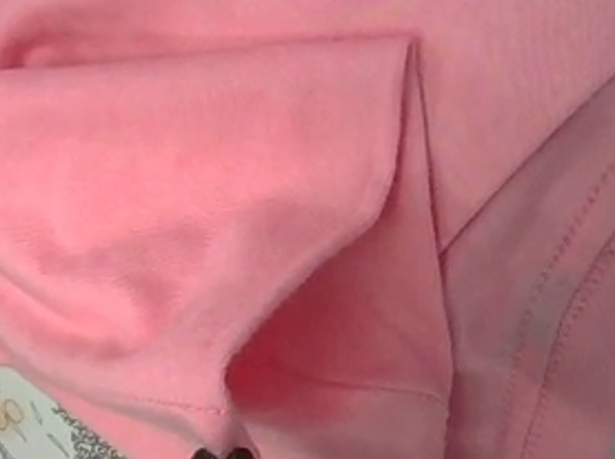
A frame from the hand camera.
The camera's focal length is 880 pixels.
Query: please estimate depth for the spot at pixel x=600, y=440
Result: About 16.6 cm.
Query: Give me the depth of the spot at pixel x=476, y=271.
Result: About 17.2 cm.
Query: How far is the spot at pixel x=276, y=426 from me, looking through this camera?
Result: About 17.7 cm.
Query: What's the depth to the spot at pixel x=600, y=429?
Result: About 16.6 cm.
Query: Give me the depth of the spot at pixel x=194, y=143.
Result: About 17.7 cm.
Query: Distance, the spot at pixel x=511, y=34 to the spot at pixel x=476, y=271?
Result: About 4.3 cm.
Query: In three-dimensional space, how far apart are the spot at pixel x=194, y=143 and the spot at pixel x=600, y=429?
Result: About 9.6 cm.
